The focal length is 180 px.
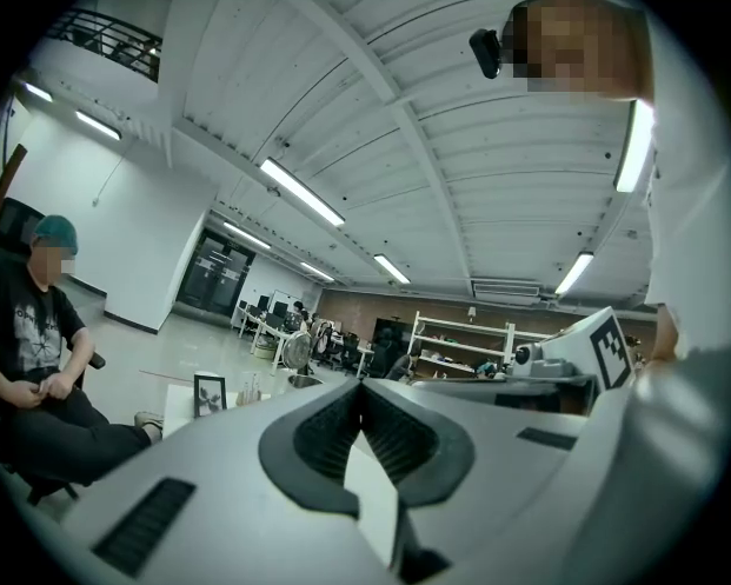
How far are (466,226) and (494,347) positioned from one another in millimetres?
2757

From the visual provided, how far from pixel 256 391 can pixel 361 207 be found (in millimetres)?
2549

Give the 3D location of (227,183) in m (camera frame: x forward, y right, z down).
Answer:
(2.377, -2.417, -1.956)

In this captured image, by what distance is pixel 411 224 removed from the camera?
256.5cm

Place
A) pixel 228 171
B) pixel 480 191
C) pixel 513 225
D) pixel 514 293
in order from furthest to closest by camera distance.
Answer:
pixel 514 293
pixel 228 171
pixel 513 225
pixel 480 191

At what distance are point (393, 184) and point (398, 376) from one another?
286.2 cm

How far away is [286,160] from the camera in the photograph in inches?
71.76

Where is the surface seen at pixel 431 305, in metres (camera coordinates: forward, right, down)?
(4.505, 1.715, 0.336)

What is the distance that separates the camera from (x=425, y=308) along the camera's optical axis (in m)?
4.526

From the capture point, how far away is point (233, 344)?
3401 millimetres

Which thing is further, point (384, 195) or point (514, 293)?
point (514, 293)

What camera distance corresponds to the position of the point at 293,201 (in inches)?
96.57

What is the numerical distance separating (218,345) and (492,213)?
16.868 feet

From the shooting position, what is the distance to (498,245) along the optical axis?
2.330 m

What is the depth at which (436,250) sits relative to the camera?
306.1cm

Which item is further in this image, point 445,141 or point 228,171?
point 228,171

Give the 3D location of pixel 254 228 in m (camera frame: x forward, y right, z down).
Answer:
(3.731, -2.641, -1.537)

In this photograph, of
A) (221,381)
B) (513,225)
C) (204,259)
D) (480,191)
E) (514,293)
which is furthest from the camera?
(204,259)

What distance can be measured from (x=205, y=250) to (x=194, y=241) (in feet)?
1.901

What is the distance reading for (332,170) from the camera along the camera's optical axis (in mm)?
1903

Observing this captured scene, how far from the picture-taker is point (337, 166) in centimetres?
183.3

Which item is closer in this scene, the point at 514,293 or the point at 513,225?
the point at 513,225

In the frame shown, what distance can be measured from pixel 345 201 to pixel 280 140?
1183 millimetres
